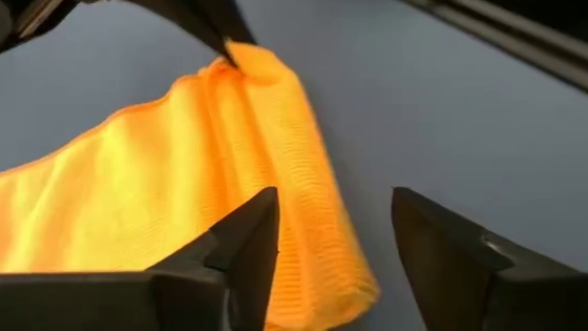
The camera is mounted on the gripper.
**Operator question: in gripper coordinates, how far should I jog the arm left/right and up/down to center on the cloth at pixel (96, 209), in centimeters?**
Shift 12.4 cm to the left and 4.1 cm down.

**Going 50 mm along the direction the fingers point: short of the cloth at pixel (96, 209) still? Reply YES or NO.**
YES

